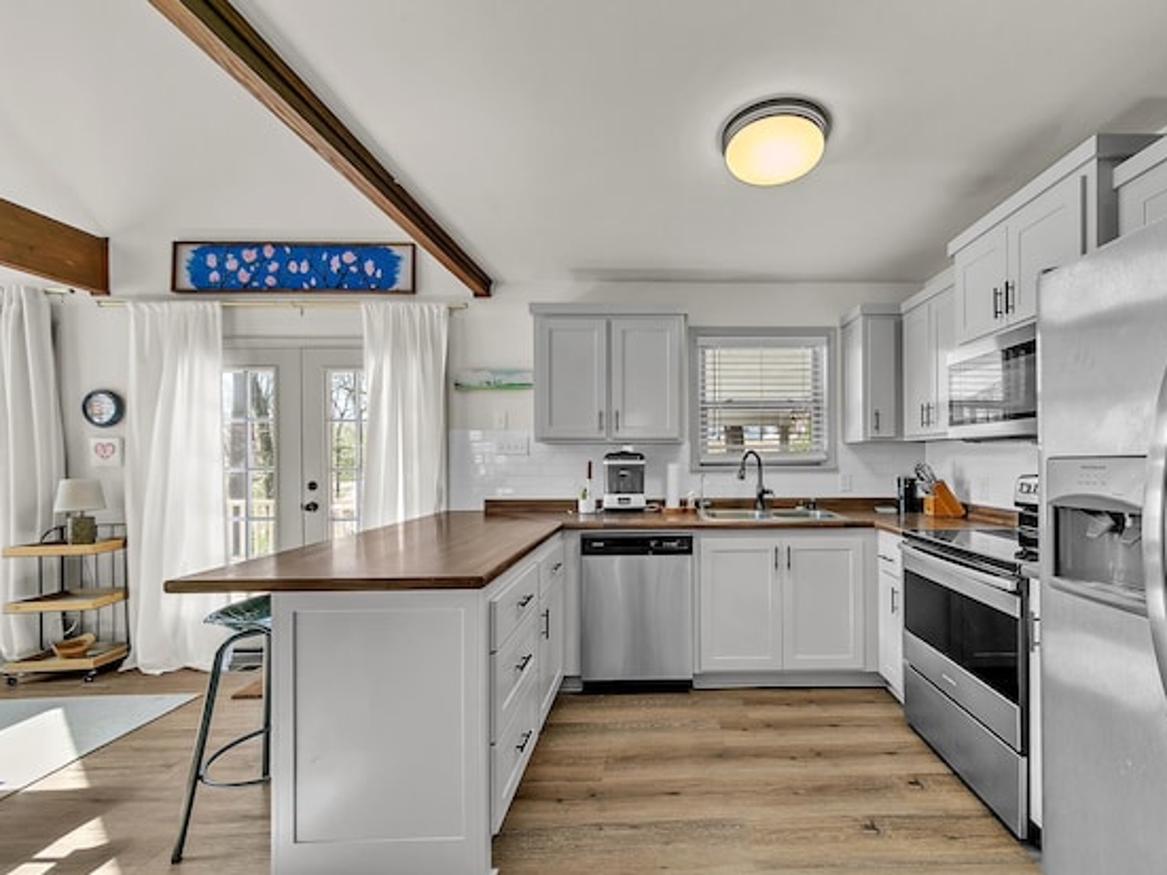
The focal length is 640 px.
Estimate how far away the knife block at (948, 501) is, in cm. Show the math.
Edge pixels: (924, 510), (966, 511)
Real span ≈ 23.5 cm
Span in the image = √((966 − 924)² + (511 − 510)²) = 42 px
Distance = focal length × real span ÷ span in the image = 640 × 23.5 ÷ 42 = 358.1 cm
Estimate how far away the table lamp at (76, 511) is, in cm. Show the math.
Edge pixels: (80, 477), (80, 544)
Real span ≈ 39.0 cm
Span in the image = 544 − 477 = 67 px
Distance = focal length × real span ÷ span in the image = 640 × 39.0 ÷ 67 = 372.5 cm
